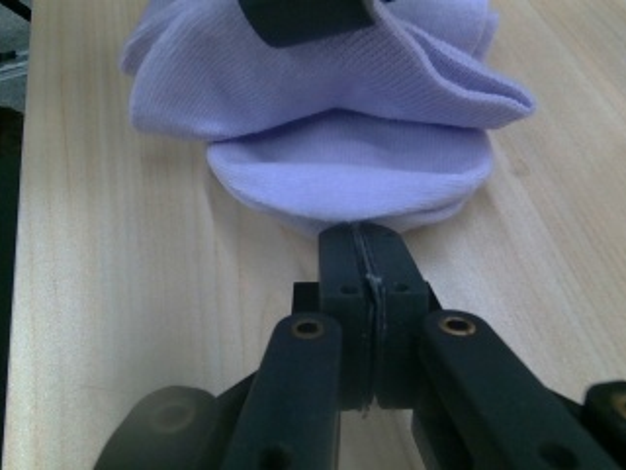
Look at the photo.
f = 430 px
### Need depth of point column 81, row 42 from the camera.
It's about 0.170 m away.

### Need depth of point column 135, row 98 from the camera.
It's about 0.098 m away.

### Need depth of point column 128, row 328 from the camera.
It's about 0.115 m away.

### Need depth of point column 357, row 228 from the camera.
It's about 0.091 m away.

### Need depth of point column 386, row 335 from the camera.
It's about 0.070 m away.

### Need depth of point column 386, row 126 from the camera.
It's about 0.105 m away.

